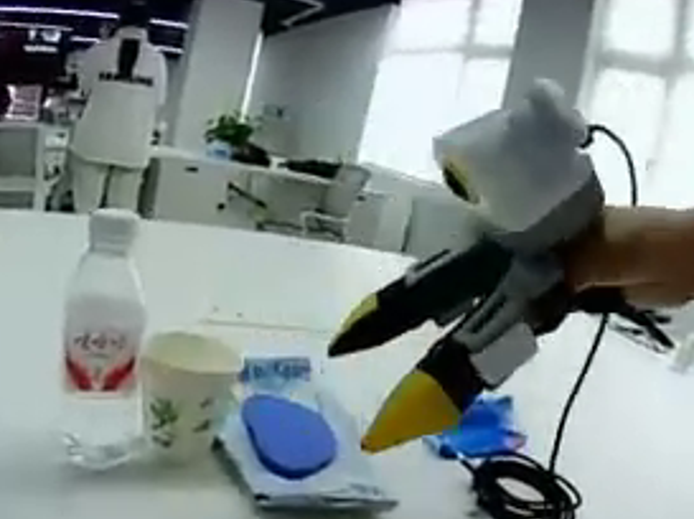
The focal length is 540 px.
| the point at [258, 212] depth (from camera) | 13 ft |
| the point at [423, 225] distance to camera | 8 ft |
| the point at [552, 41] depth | 11 ft |
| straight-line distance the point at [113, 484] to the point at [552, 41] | 12 ft |
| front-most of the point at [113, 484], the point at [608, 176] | the point at [113, 484] |
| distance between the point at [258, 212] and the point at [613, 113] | 8 ft |
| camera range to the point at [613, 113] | 9 ft |
